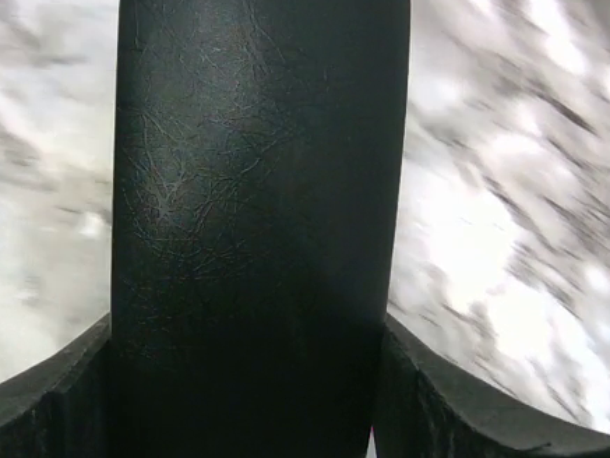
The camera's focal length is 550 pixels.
How much extra depth does point [546, 101] have over point [292, 183] (centimeters)? A rough figure will do. Say it as you would aloud.
=> Four centimetres
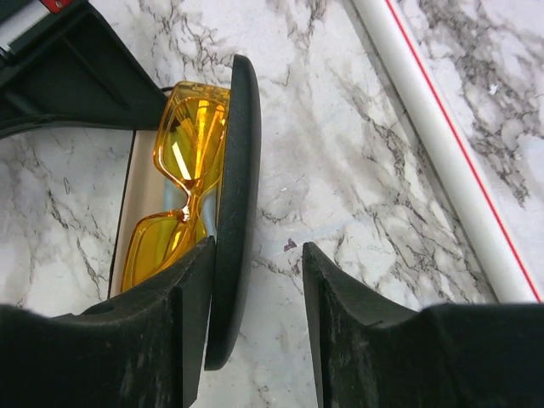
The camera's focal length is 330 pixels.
How much extra depth does point [215, 18] have over point [112, 45] (centimeters)? A rough figure will do. Say it as you would aloud.
=> Seven centimetres
